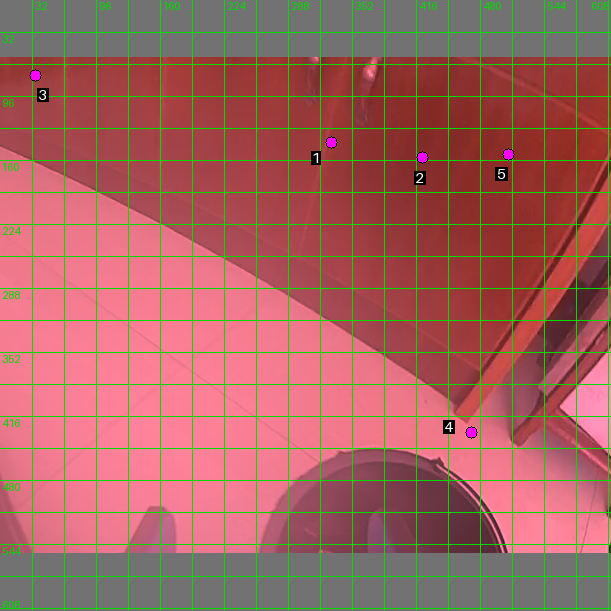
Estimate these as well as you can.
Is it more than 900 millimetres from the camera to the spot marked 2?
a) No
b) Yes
a) No
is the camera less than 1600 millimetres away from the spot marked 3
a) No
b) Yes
b) Yes
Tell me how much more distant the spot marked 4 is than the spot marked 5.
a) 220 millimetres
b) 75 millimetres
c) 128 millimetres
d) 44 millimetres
a) 220 millimetres
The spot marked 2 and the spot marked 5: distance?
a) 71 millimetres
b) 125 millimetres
b) 125 millimetres
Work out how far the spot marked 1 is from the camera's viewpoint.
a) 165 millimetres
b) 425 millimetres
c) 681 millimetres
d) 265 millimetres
c) 681 millimetres
